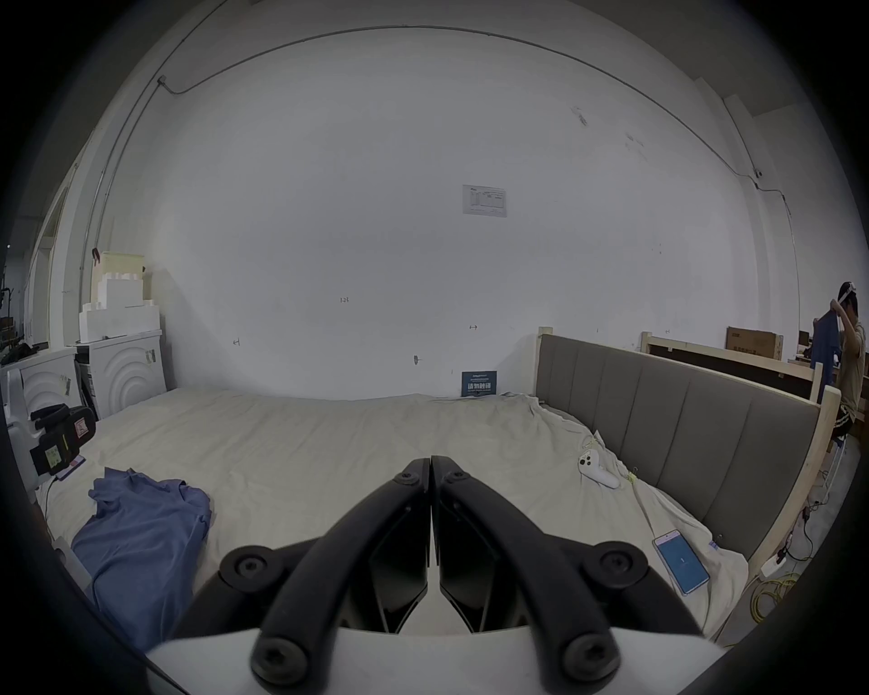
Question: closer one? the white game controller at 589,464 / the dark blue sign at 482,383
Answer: the white game controller

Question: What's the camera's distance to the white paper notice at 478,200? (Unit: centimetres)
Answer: about 111.6 cm

